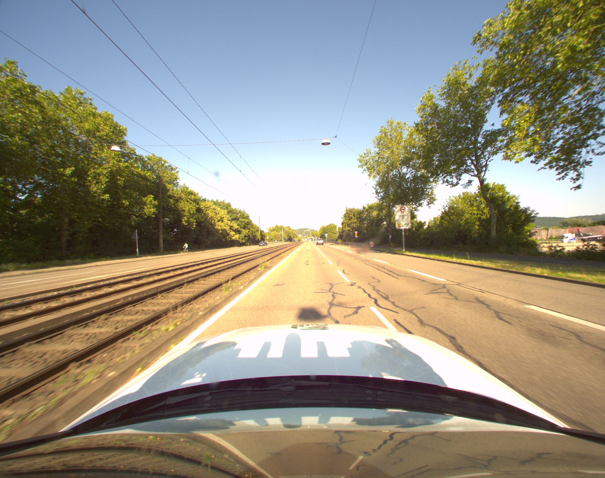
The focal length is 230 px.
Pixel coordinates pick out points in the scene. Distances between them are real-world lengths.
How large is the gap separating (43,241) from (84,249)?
12.9 ft

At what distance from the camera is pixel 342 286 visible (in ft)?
23.6

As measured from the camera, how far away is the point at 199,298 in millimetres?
6269

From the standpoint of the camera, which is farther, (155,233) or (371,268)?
(155,233)

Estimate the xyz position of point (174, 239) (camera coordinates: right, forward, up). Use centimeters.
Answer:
(-2444, 4176, -38)

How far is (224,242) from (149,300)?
55.8 m

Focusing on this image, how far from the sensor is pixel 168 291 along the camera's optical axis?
24.0 feet

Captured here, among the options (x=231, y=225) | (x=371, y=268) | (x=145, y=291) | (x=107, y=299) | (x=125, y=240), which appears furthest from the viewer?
(x=231, y=225)

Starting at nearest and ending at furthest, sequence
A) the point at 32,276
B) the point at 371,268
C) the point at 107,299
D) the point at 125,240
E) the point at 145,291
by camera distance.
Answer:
the point at 107,299
the point at 145,291
the point at 371,268
the point at 32,276
the point at 125,240

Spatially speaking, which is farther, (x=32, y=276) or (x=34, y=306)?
(x=32, y=276)

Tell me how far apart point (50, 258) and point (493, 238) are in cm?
4105

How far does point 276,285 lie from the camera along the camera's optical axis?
297 inches

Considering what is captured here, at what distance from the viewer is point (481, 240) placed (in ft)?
64.2

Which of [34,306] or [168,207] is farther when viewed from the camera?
[168,207]

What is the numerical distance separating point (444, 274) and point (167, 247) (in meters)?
41.1

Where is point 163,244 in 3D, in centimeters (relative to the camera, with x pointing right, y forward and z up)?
(-2353, 3714, -114)

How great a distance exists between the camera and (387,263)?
1398 centimetres

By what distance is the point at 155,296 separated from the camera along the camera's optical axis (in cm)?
667

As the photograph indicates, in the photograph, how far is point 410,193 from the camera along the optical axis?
1037 inches

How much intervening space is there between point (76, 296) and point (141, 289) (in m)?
2.19

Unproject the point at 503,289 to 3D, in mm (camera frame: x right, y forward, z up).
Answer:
(5547, 6373, -1457)

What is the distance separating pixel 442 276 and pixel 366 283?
3.39 meters

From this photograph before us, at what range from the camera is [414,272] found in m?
10.1
